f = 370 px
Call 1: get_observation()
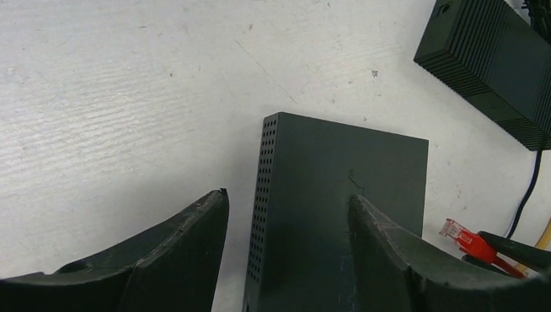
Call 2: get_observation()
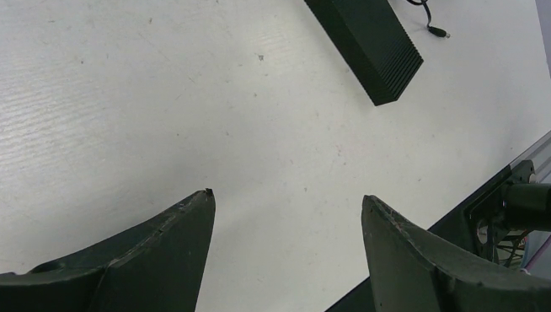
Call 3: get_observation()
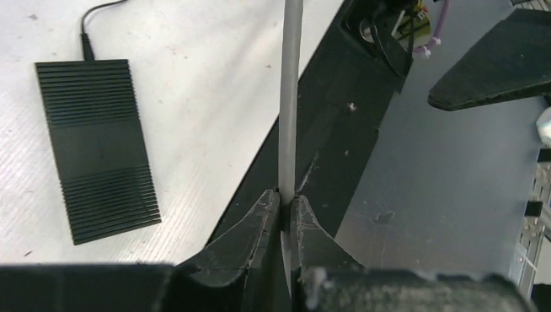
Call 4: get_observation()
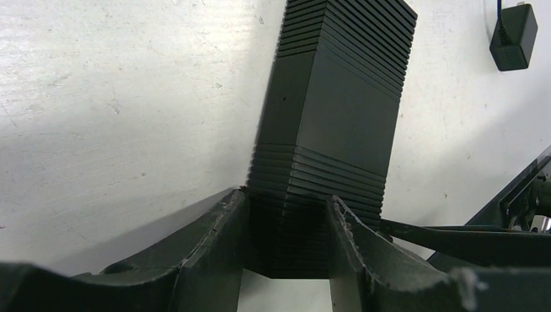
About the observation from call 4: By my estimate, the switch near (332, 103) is 15 cm from the camera.
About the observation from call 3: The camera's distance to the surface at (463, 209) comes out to 55 cm.
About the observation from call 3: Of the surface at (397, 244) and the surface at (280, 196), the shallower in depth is the surface at (280, 196).
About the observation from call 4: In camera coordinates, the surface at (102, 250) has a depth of 12 cm.
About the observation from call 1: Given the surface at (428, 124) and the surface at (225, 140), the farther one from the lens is the surface at (428, 124).
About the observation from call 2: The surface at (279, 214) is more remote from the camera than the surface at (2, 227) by 9 cm.
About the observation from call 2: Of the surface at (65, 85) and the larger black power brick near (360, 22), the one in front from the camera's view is the surface at (65, 85).
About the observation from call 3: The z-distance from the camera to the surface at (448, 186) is 54 cm.
